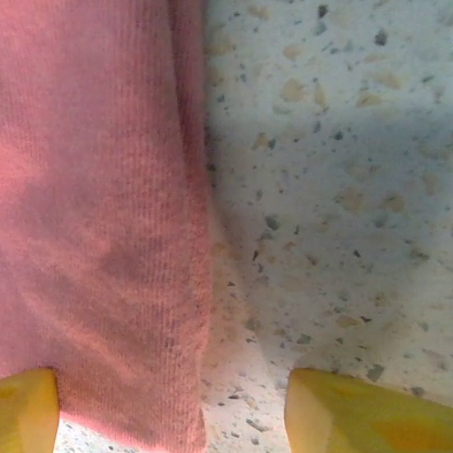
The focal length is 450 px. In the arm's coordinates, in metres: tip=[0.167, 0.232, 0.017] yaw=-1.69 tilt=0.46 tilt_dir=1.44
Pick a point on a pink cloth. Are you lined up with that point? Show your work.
Pink cloth: at (0, 185)
Where the gripper would land: (171, 392)
Gap right in the image ≈ -0.029 m
Gap up in the image ≈ 0.043 m
Image right, in the arm's axes = (cos(yaw), sin(yaw)) = (cos(-1.69), sin(-1.69)) = (-0.119, -0.993)
Image up, in the arm's axes = (-sin(yaw), cos(yaw)) = (0.993, -0.119)
Move = gap right * image right + gap up * image up = -0.029 * (-0.119, -0.993) + 0.043 * (0.993, -0.119) = (0.046, 0.024) m
New position = tip + move = (0.167, 0.232) + (0.046, 0.024) = (0.213, 0.256) m
Distance to move = sqrt(0.046^2 + 0.024^2) = 0.052 m
Lined up (within 0.02 m)? 0.052 >= 0.02, so no
